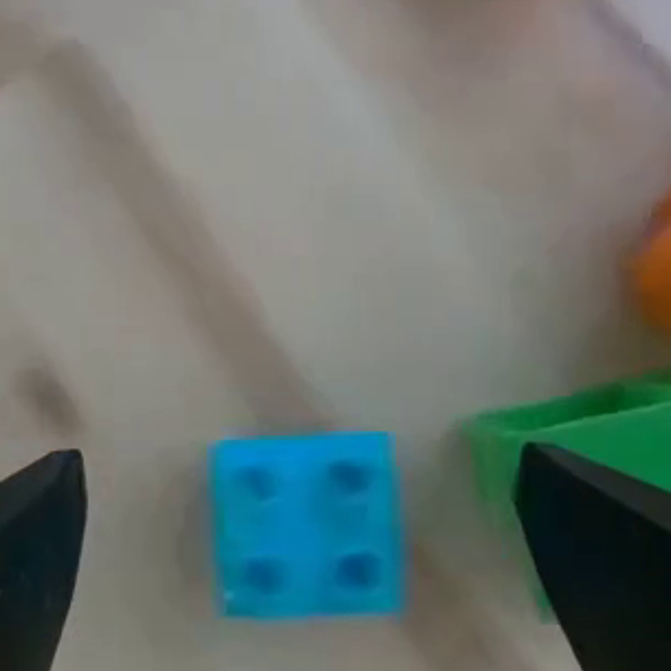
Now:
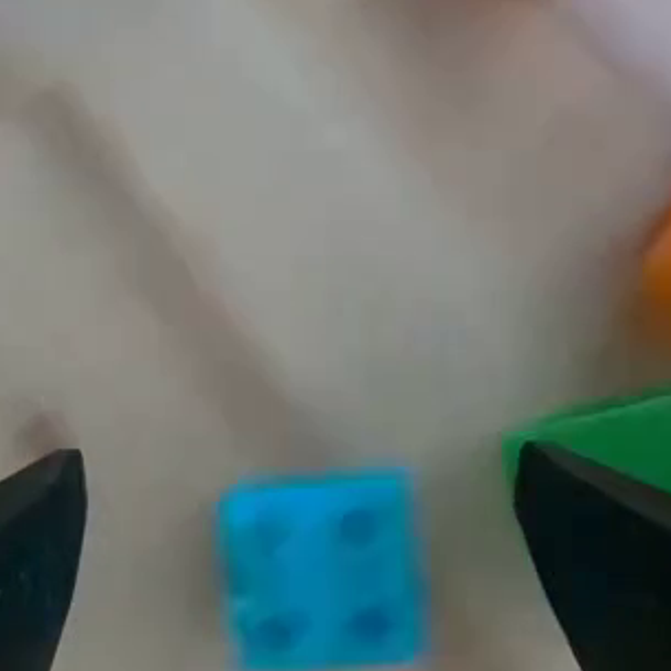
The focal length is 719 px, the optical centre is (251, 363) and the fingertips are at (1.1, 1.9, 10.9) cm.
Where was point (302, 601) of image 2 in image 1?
[288, 550]
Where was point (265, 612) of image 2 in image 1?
[254, 560]
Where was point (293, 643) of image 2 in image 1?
[278, 594]
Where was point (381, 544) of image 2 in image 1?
[366, 497]
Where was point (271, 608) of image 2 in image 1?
[260, 556]
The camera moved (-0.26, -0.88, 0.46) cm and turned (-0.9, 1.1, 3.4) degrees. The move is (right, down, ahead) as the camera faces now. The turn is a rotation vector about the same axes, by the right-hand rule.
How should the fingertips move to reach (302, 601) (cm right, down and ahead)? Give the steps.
Same point in image 1: (288, 550)
Lens distortion: small
Without the rotation = (288, 550) rotated by (0.9, -1.1, -3.4) degrees = (285, 536)
Parallax in y = 536 − 601 = -65 px
Pixels from centre = 536 − 363 = 173 px
Depth = (focal length × move down − pixels from centre × move ahead) ÷ parallax = (719 × (-0.88) − 173 × 0.46) ÷ (-65) = (-632.72 − 79.58) ÷ (-65) = -712.3 ÷ (-65) = 11.0 cm
Right of the camera = (x − centre x) × depth ÷ focal length = (302 − 251) × 11.0 ÷ 719 = 0.8 cm
Down from the camera = (y − centre y) × depth ÷ focal length = (601 − 363) × 11.0 ÷ 719 = 3.6 cm
Offset = (right, down, depth) − fingertips = (0.8, 3.6, 11.0) − (1.1, 1.9, 10.9) = (-0.3, 1.7, 0.1) cm
Between the fingers? maybe
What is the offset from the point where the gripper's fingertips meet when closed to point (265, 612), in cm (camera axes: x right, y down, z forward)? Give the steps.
Same point in image 1: (254, 560)
Lens distortion: small
Without the rotation = (254, 560) rotated by (0.9, -1.1, -3.4) degrees = (252, 548)
Parallax in y = 548 − 612 = -64 px
Pixels from centre = 548 − 363 = 185 px
Depth = (focal length × move down − pixels from centre × move ahead) ÷ parallax = (719 × (-0.88) − 185 × 0.46) ÷ (-64) = (-632.72 − 85.1) ÷ (-64) = -717.82 ÷ (-64) = 11.2 cm
Right of the camera = (x − centre x) × depth ÷ focal length = (265 − 251) × 11.2 ÷ 719 = 0.2 cm
Down from the camera = (y − centre y) × depth ÷ focal length = (612 − 363) × 11.2 ÷ 719 = 3.9 cm
Offset = (right, down, depth) − fingertips = (0.2, 3.9, 11.2) − (1.1, 1.9, 10.9) = (-0.9, 2.0, 0.3) cm
Between the fingers? no
